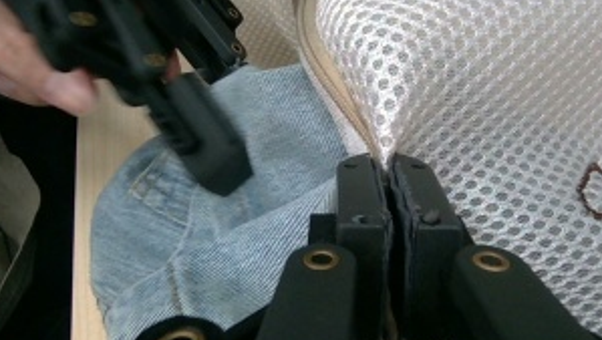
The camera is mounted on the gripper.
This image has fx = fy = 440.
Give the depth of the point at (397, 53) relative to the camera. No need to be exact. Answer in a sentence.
The camera depth at the point at (397, 53) is 12 cm.
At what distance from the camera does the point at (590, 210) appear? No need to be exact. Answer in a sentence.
From the viewpoint of this photo, the point at (590, 210) is 13 cm away.
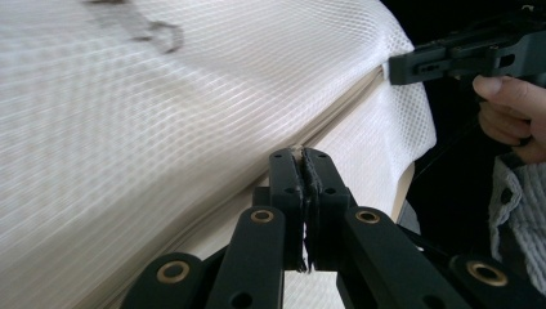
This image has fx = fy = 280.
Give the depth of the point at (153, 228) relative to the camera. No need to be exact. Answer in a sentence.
The camera depth at the point at (153, 228) is 9 cm.
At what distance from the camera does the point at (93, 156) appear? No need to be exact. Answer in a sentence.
From the viewpoint of this photo, the point at (93, 156) is 8 cm away.
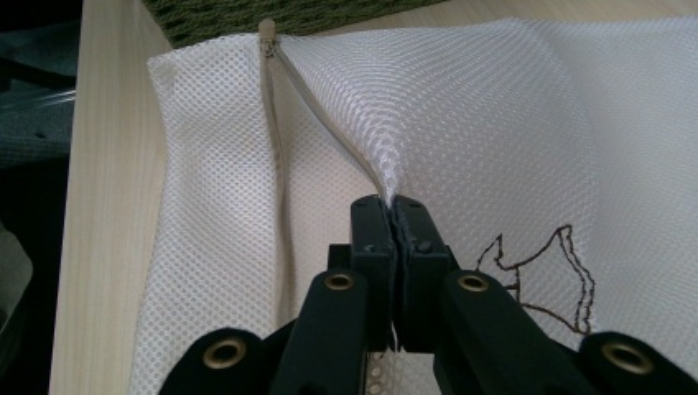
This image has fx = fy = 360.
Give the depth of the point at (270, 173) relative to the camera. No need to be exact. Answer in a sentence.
The camera depth at the point at (270, 173) is 19 cm.
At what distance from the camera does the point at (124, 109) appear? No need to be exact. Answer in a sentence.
From the viewpoint of this photo, the point at (124, 109) is 29 cm away.
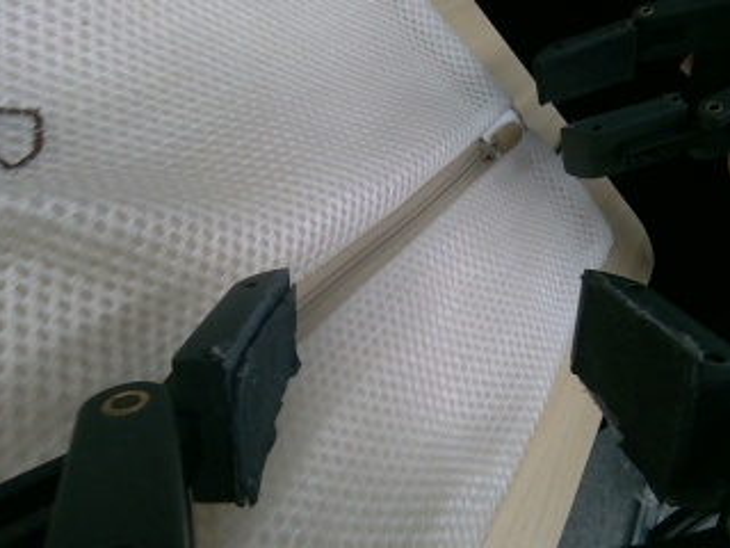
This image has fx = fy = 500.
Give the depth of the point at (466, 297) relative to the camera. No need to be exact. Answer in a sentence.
The camera depth at the point at (466, 297) is 19 cm.
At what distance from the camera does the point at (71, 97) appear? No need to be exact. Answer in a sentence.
From the viewpoint of this photo, the point at (71, 97) is 13 cm away.
